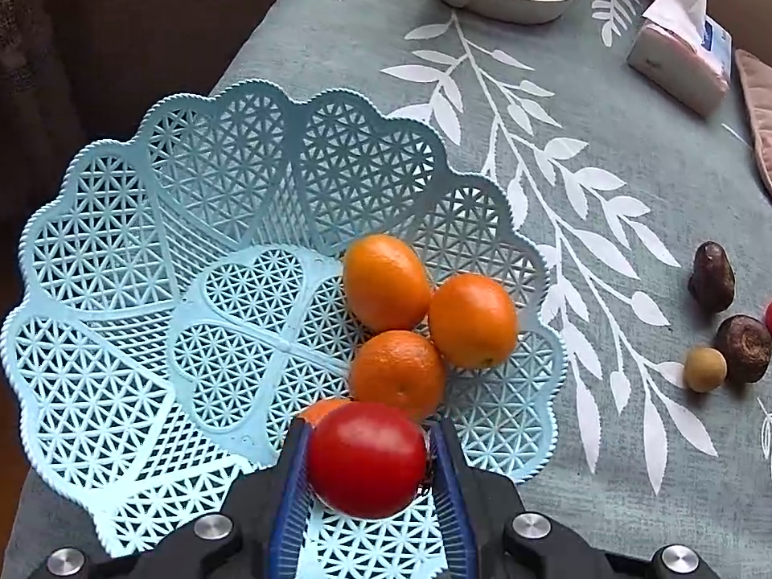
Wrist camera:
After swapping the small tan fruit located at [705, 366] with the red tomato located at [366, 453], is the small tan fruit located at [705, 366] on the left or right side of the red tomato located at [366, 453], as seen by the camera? Left.
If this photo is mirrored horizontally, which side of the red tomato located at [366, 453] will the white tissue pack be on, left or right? Left.
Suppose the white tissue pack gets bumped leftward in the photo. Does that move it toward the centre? Yes.
